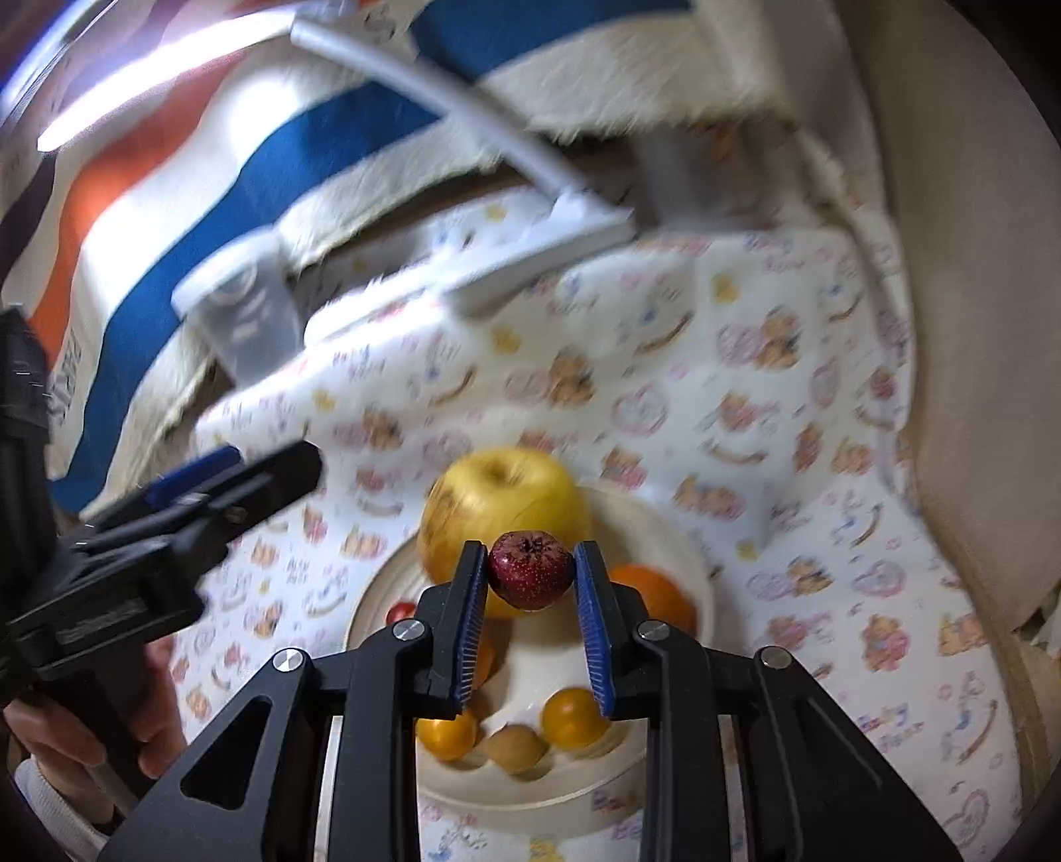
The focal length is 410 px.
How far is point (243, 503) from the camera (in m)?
0.093
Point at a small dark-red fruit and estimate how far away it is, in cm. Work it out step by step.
Position in the image: (531, 569)
Opposite edges: (494, 543), (563, 594)
Size in pixels = sqrt((563 - 494)^2 + (594 - 543)^2) = 86 px
Real size: about 2.5 cm
Distance from the camera = focal length * real size / size in pixels = 410 * 2.5 / 86 = 11.9 cm
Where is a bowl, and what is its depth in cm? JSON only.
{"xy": [697, 577], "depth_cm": 17.3}
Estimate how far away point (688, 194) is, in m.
0.197
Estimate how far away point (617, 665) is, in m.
0.069
